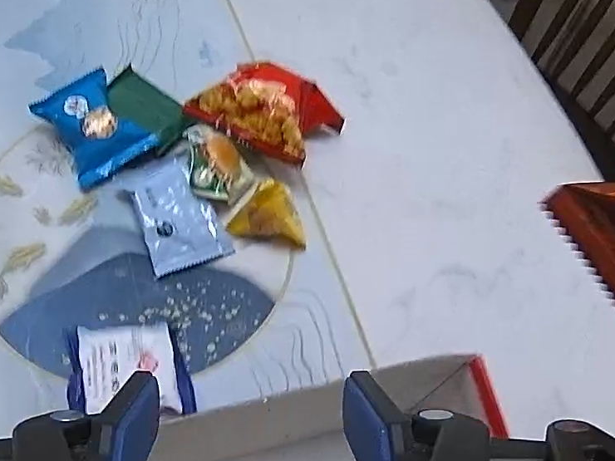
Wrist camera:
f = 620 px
Width of the pale blue packet at pixel (x=181, y=228) please.
[A] 2.5 centimetres
[B] 4.9 centimetres
[C] 9.7 centimetres
[D] 19.2 centimetres
[B] 4.9 centimetres
Could you estimate how far the pale blue packet at pixel (x=181, y=228) is from the camera?
[A] 78.8 centimetres
[B] 44.3 centimetres
[C] 24.9 centimetres
[D] 140.3 centimetres
[B] 44.3 centimetres
What's the biggest dimension of the pale blue packet at pixel (x=181, y=228)?
[A] 8.3 centimetres
[B] 2.8 centimetres
[C] 1.7 centimetres
[D] 4.9 centimetres
[A] 8.3 centimetres
